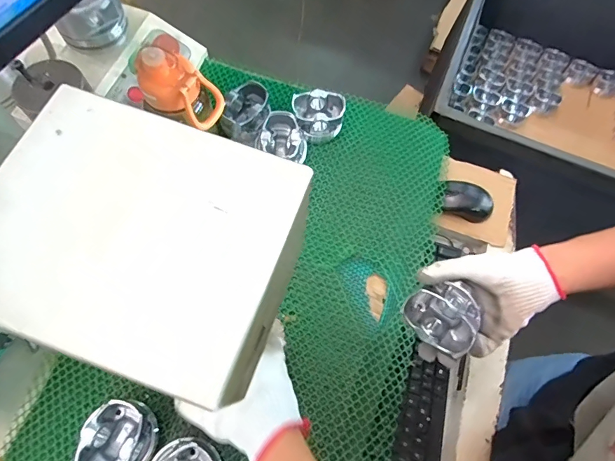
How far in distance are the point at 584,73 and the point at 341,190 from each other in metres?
1.06

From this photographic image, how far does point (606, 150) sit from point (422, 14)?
1034 mm

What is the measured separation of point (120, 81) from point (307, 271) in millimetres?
402

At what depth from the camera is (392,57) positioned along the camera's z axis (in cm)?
172.9

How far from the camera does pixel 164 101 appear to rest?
484mm

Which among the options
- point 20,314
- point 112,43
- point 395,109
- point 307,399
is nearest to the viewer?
point 20,314

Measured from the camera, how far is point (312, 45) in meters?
1.73

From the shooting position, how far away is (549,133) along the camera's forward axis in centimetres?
115.6

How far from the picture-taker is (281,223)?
15.9cm

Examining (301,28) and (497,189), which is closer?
(497,189)

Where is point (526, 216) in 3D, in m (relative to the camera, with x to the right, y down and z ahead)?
(0.477, -0.031, 0.871)

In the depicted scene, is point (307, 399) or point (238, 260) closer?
point (238, 260)

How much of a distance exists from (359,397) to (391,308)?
124 mm

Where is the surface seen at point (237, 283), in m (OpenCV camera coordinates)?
(-0.027, 0.020, 0.151)

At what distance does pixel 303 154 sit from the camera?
2.027 ft

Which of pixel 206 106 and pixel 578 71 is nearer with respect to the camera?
pixel 206 106

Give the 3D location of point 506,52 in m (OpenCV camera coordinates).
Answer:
(0.604, -0.538, 1.211)

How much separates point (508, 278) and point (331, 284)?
0.22m

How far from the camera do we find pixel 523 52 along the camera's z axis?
121.5cm

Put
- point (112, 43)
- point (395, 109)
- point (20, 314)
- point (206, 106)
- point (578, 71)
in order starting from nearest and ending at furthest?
point (20, 314) → point (206, 106) → point (112, 43) → point (578, 71) → point (395, 109)

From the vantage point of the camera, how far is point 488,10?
1366 millimetres

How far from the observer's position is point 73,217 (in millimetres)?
153

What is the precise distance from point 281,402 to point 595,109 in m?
1.29
